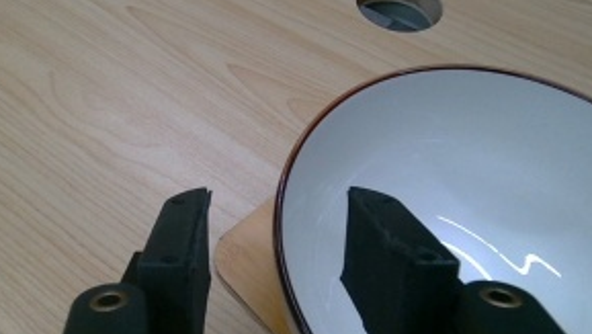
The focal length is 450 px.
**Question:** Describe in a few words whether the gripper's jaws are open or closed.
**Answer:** Open, with a gap between

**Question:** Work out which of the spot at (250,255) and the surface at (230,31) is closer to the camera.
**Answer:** The spot at (250,255)

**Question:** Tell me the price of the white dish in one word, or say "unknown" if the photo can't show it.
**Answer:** Unknown

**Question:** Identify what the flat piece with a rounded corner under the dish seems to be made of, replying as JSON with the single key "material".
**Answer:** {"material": "wood"}

